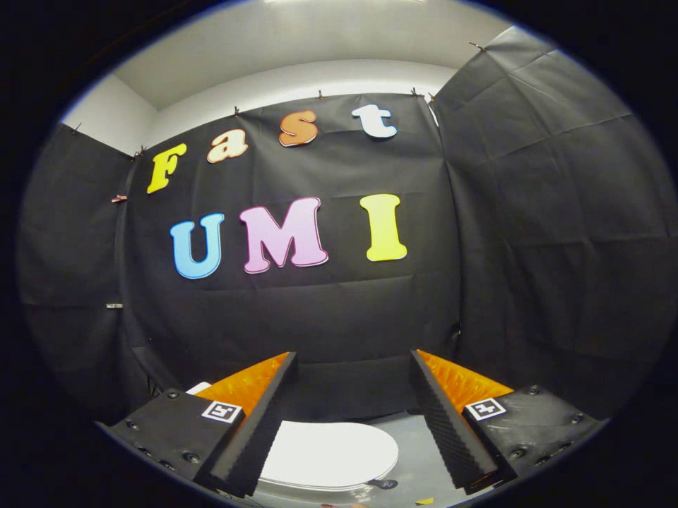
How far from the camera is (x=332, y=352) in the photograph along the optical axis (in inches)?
35.25

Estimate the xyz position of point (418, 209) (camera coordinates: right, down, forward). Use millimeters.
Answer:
(333, -220, 906)

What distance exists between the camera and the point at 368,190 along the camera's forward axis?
935 millimetres

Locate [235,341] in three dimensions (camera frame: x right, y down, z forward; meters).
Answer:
(-0.499, 0.471, 0.921)

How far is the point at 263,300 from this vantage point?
922 millimetres

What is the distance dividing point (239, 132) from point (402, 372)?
1.65 metres

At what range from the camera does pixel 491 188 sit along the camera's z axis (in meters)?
0.67

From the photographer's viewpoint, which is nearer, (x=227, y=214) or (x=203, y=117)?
(x=227, y=214)

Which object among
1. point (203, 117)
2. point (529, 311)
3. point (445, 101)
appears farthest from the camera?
point (203, 117)

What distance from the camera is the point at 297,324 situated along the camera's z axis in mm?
909

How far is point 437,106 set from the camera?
34.74 inches

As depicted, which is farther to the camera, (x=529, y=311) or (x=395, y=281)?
(x=395, y=281)

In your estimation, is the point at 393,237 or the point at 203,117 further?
the point at 203,117

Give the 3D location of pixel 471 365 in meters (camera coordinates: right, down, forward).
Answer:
(0.590, 0.585, 0.778)

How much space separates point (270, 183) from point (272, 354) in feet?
2.94

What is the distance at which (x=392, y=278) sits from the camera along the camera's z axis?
894 millimetres

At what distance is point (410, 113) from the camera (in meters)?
0.96

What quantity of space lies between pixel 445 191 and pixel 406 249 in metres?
0.36

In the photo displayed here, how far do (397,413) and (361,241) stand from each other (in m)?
1.02

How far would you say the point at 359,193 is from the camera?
0.94m

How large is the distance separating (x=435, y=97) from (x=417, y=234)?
0.95 m

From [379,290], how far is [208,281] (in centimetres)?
78.2

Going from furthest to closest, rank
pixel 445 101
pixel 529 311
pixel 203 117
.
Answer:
pixel 203 117, pixel 445 101, pixel 529 311
